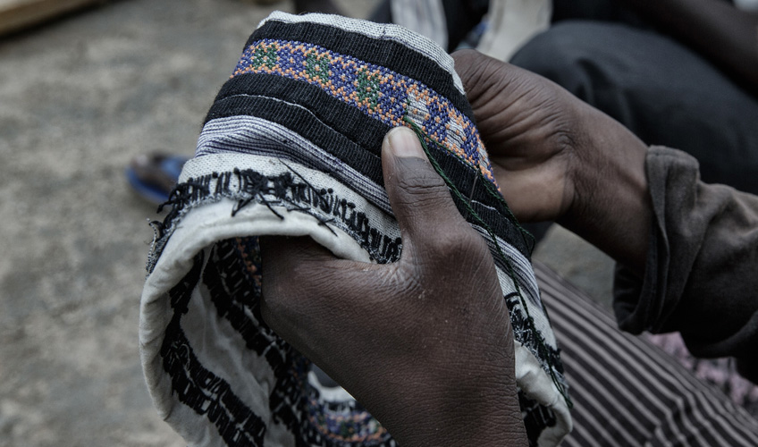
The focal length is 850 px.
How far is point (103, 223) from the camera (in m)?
1.19
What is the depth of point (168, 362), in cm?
48.4
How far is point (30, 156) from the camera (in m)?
1.29
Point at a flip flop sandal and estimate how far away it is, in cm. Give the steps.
Location: (155, 175)
Endpoints: (130, 184), (188, 158)
Span in pixels = √((188 − 130)² + (184 − 158)²) = 64 px
Real span ≈ 8.9 cm
Depth = focal length × real span ÷ span in pixels = 850 × 8.9 ÷ 64 = 118.2 cm
